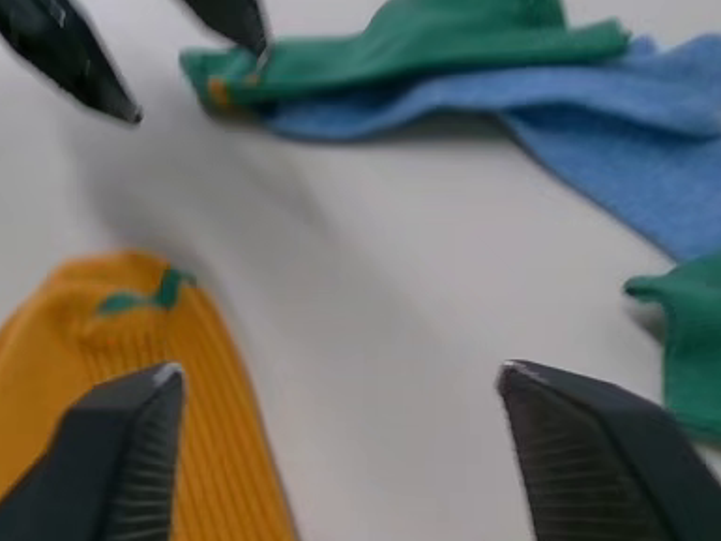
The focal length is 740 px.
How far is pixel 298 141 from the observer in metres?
0.316

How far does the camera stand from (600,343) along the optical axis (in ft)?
0.770

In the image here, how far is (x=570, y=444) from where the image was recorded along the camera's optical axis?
0.084m

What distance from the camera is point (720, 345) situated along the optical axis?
21.9cm

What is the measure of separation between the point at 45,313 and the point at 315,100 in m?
0.158

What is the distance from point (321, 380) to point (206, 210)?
9.5 cm

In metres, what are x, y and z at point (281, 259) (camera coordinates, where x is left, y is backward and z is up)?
(0.028, -0.261, 0.004)

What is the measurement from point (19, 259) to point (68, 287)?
4.6 centimetres

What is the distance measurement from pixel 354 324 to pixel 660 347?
0.310 feet

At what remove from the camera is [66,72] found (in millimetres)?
191

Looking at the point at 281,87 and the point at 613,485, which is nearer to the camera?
the point at 613,485

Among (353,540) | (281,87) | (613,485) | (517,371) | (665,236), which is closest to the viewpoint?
(613,485)

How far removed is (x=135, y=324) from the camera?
0.221 m

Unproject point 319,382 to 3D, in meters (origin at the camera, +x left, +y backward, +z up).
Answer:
(0.013, -0.221, -0.034)

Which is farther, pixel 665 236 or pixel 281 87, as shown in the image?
pixel 281 87

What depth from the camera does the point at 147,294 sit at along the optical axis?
0.232 metres

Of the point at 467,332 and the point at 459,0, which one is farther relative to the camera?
the point at 459,0

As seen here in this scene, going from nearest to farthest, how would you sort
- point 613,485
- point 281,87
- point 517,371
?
point 613,485
point 517,371
point 281,87

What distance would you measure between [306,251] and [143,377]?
172mm

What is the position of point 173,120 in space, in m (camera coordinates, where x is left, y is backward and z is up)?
(0.085, -0.328, 0.067)

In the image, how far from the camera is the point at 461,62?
1.063ft

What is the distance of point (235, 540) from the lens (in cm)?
17.6

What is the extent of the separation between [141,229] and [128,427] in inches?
8.31
